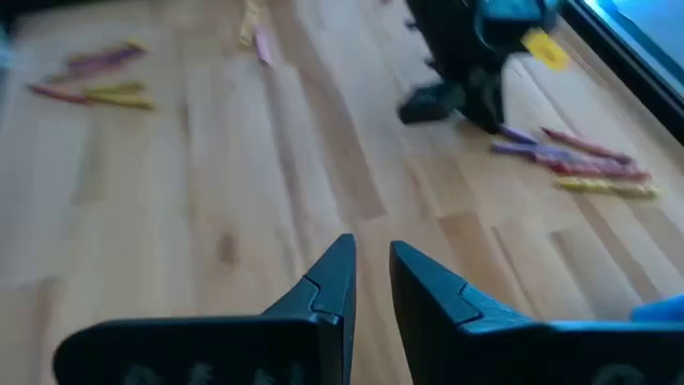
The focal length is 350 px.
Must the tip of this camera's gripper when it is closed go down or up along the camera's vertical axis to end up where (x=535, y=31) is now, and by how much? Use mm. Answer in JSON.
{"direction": "up", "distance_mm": 145}

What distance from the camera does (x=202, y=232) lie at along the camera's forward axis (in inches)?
12.95

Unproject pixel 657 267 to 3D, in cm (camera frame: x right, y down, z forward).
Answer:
(27.0, 6.5, 29.9)

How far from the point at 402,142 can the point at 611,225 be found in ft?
0.696

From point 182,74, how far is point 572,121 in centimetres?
46.3

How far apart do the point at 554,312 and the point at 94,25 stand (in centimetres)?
65.6

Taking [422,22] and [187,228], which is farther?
[187,228]

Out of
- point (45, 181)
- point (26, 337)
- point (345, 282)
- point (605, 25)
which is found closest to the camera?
point (345, 282)

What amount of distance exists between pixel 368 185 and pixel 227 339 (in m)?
0.316

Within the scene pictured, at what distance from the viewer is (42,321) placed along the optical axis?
0.294 m

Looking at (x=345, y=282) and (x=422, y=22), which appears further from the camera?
(x=422, y=22)

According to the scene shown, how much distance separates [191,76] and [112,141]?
4.74 inches

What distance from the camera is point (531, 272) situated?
302mm

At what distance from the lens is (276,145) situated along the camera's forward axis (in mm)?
375

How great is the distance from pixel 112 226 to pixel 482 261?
13.84 inches

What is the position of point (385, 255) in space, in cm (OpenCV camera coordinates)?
(3.3, 5.6, 31.4)

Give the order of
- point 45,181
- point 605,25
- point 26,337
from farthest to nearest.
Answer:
point 605,25 → point 45,181 → point 26,337

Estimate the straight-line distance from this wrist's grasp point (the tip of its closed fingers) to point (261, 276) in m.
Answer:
0.224

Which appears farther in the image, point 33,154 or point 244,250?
point 33,154

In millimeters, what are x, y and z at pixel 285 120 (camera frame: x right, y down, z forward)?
(-70, -82, 391)

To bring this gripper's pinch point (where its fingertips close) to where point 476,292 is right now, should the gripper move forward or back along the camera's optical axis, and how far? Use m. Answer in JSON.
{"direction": "back", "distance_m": 0.040}

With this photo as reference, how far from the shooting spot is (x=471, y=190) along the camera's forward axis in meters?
0.342

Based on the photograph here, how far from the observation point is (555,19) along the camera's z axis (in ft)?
0.896

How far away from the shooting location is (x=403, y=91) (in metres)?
0.407

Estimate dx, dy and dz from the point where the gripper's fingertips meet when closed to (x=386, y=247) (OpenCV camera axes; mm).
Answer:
(24, 31, 208)

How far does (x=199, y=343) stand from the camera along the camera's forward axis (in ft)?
0.117

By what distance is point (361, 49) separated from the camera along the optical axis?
17.43 inches
